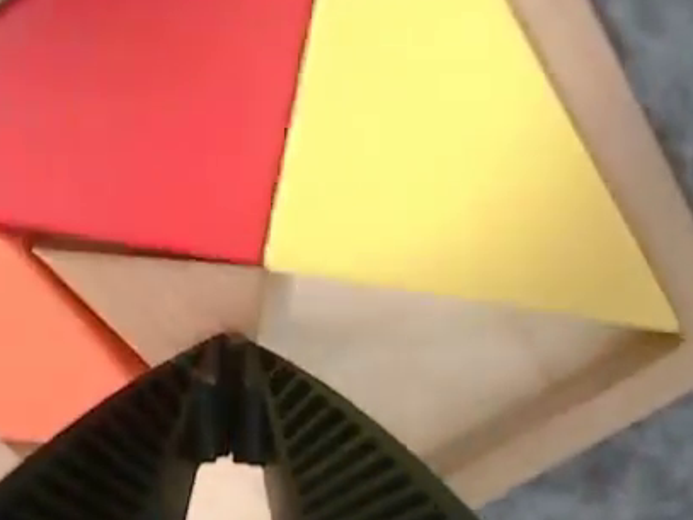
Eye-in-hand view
Query: Is point <315, 331> or is the red triangle near <120, 86> the farther one from the camera?
Result: point <315, 331>
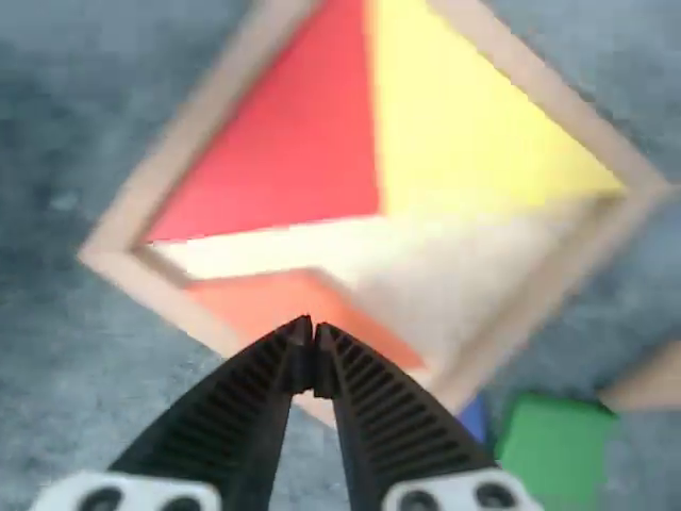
Query: Is point <61, 201> or is point <294, 339> the farther one from the camera?
Result: point <61, 201>
